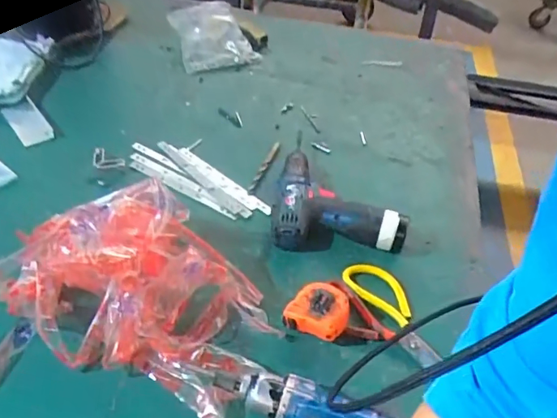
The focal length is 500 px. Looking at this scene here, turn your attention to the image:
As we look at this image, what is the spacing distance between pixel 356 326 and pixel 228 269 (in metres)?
0.168

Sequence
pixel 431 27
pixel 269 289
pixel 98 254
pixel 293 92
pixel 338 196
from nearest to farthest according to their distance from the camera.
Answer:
pixel 98 254 < pixel 269 289 < pixel 338 196 < pixel 293 92 < pixel 431 27

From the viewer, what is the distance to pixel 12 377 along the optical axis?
525 mm

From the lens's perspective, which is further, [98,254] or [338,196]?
[338,196]

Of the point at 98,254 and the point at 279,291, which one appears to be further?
the point at 279,291

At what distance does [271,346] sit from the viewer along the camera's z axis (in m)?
0.578

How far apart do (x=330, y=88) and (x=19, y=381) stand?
0.719 meters

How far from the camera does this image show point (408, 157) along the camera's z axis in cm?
86.3

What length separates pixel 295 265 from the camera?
0.681 metres

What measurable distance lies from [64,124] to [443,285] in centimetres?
64.5

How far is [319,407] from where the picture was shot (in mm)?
477

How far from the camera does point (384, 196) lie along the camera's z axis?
2.504 feet

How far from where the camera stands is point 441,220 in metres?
0.752

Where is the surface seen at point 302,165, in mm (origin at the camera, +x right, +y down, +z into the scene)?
(37, -66, 758)

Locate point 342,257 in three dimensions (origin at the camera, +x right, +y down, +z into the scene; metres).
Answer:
(0.089, 0.067, 0.691)

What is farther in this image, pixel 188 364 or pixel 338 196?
pixel 338 196

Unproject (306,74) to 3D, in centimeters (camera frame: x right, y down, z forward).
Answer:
(5.4, -26.3, 98.1)

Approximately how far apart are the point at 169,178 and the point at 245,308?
26.9cm

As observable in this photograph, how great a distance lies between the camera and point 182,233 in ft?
1.944

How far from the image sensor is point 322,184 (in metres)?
0.746

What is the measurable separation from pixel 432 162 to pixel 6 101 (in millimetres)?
734

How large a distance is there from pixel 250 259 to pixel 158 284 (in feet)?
0.510

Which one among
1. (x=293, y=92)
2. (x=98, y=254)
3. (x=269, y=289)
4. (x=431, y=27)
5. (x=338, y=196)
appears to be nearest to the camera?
(x=98, y=254)
